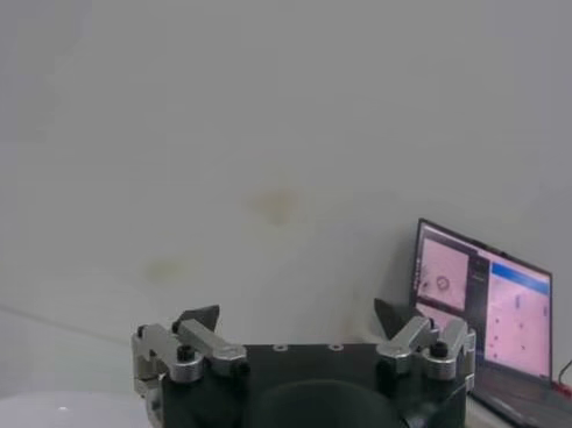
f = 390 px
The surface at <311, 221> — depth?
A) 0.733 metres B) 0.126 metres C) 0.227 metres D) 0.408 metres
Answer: A) 0.733 metres
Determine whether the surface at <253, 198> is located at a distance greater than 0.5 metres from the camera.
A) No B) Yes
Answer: B) Yes
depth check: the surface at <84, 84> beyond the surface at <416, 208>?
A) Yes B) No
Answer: B) No
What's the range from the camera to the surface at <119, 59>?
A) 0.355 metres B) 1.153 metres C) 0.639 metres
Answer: C) 0.639 metres
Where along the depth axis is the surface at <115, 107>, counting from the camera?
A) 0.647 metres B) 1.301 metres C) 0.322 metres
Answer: A) 0.647 metres
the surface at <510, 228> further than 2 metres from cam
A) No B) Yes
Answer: A) No
